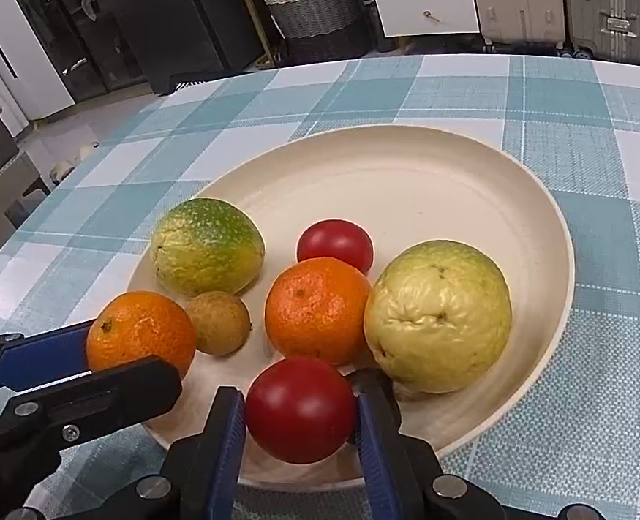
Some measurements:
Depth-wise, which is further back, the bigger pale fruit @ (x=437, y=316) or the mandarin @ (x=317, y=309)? The mandarin
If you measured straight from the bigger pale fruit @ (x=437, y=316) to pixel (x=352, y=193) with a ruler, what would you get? 0.138m
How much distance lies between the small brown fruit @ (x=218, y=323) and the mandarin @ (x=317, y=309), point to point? 0.048m
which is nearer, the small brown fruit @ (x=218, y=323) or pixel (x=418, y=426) Pixel (x=418, y=426)
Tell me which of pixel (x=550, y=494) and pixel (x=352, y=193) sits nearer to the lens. Pixel (x=550, y=494)
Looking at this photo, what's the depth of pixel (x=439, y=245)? 0.146m
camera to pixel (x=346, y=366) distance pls 0.167m
